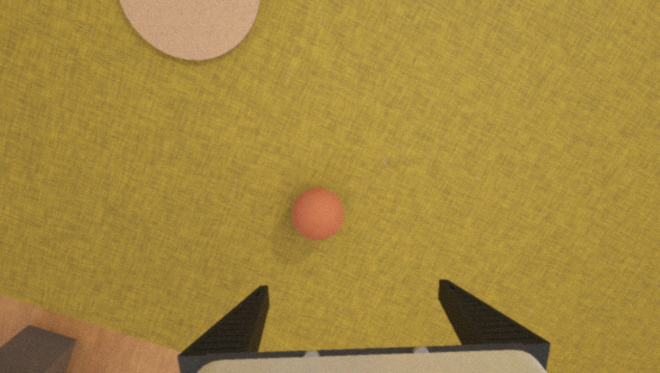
### How far do I need to slide sideways to line up with the ball?
Roughly 1.9 centimetres to the left.

### How far left/right, up/down and in/out from the fingertips is the surface at (x=158, y=24)?
13.7 centimetres to the left, 13.8 centimetres up and 13.9 centimetres forward to get there.

### How far am I from the surface at (x=550, y=89), measured at the fingertips?
25.6 centimetres from the fingertips.

### Robot self-check: advance 6.4 centimetres in gripper direction; still short of the ball? Yes or no?
Yes.

### Give the two-axis move, ignoring depth, that centers the gripper on the surface at (x=428, y=36).
Translate 7.0 centimetres to the right and 13.3 centimetres up.

### Give the depth of the surface at (x=428, y=36) relative to the camera.
The depth is 27.0 centimetres.

